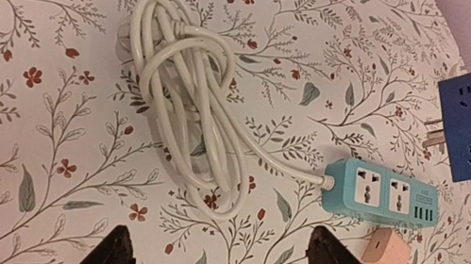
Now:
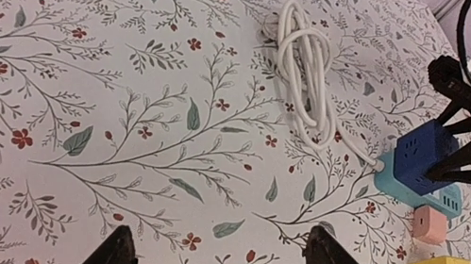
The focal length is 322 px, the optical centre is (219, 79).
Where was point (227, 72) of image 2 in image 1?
[75, 114]
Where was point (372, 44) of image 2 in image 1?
[323, 18]
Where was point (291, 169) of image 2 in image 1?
[168, 248]
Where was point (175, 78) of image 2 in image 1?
[3, 138]
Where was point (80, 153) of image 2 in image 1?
out of view
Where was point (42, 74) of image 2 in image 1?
out of view
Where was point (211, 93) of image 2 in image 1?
[51, 153]
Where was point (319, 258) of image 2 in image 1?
on the gripper
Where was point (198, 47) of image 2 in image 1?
[38, 81]
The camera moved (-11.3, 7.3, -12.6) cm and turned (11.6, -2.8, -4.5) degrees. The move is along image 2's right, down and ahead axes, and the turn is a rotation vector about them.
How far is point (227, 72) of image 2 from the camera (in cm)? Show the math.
Match in image 1: (75, 114)
Lens distortion: too large to triangulate
Depth: about 35.5 cm
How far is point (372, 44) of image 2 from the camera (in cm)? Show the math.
Match in image 1: (323, 18)
Lens distortion: too large to triangulate
Depth: about 51.3 cm
